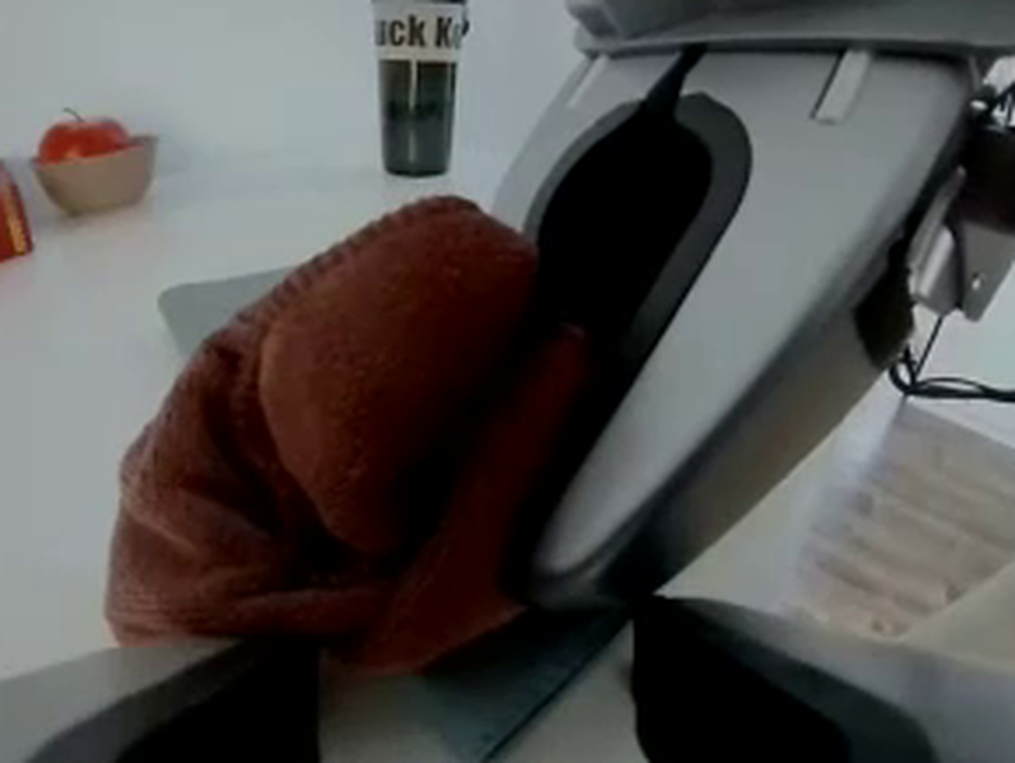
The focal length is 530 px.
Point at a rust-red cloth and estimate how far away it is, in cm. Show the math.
Location: (337, 463)
Endpoints: (326, 643), (379, 223)
Size in pixels = sqrt((379 - 326)^2 + (643 - 223)^2) = 423 px
Actual size ≈ 7.0 cm
Depth = focal length * actual size / size in pixels = 530 * 7.0 / 423 = 8.8 cm
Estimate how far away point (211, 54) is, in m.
0.492
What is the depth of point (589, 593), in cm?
9.7
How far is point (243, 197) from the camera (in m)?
0.422
